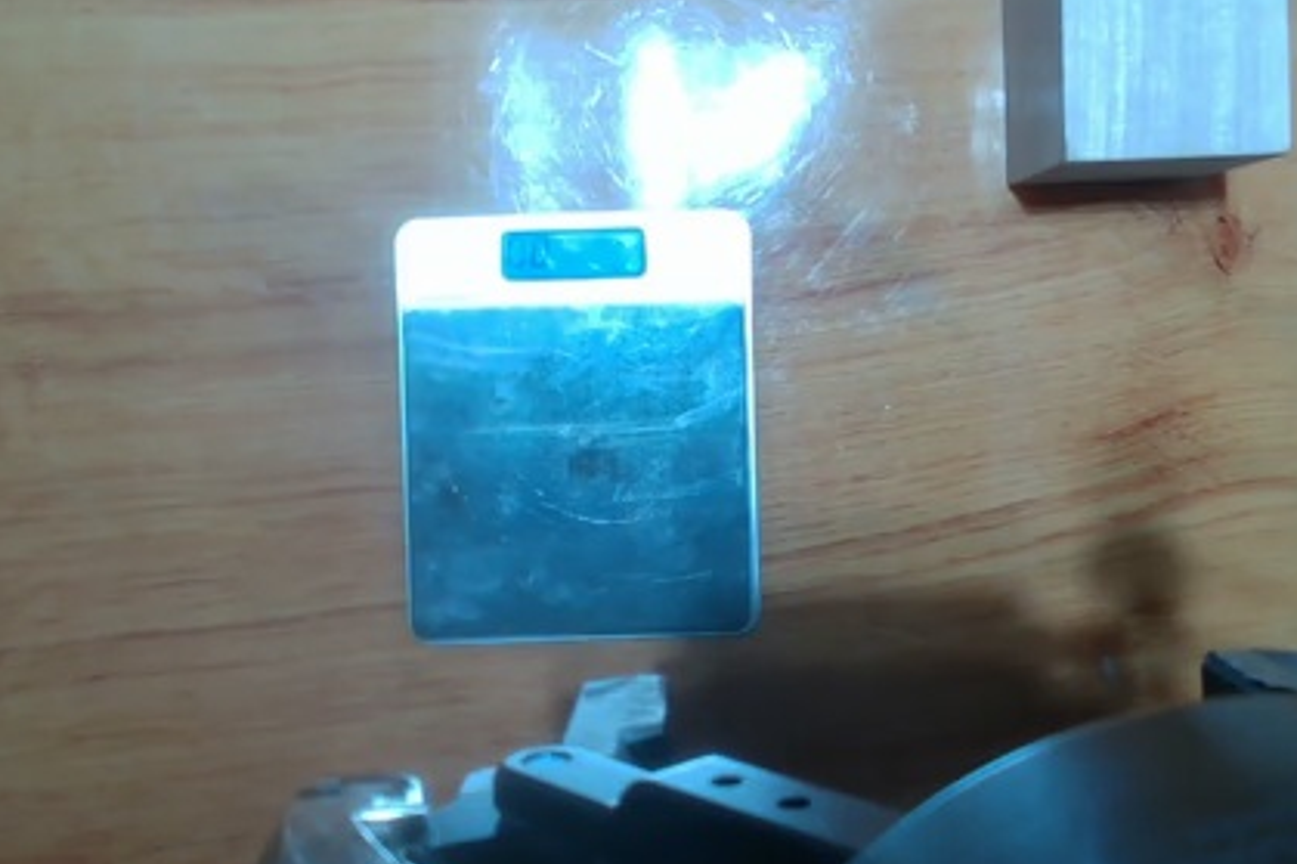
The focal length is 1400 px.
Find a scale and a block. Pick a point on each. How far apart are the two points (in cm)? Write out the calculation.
Scale: pixel (577, 311), depth ≈ 41.3 cm
Block: pixel (1140, 4), depth ≈ 36.5 cm
Difference across the image ≈ 16.9 cm
Depth difference = 41.3 - 36.5 = 4.8 cm
Distance = sqrt(difference across the image^2 + depth difference^2) = sqrt(16.9^2 + 4.8^2) = 17.6 cm
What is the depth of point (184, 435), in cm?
42.5
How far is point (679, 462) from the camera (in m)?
0.415
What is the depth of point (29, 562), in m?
0.426
